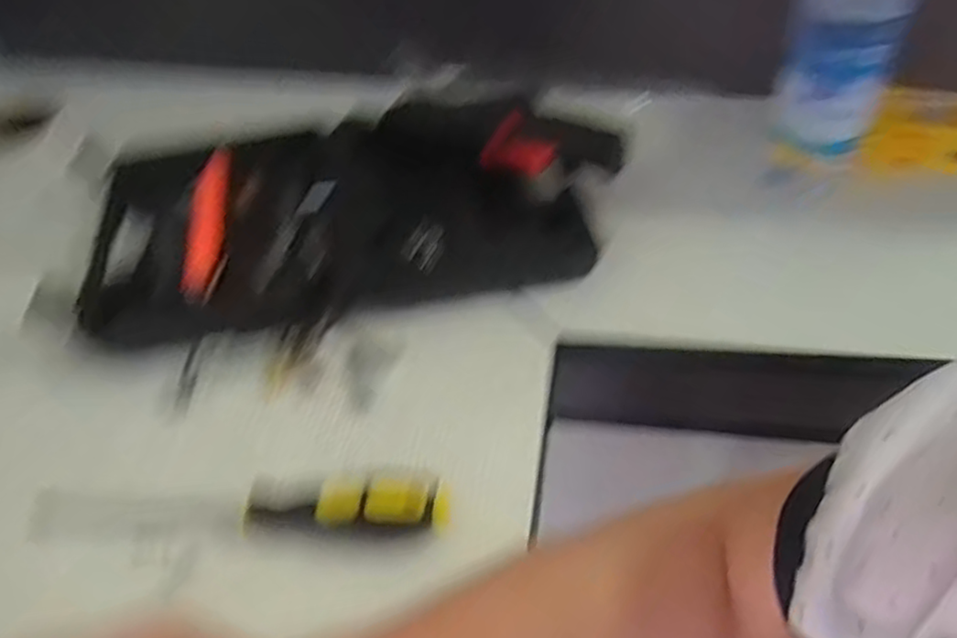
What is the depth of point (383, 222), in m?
0.467
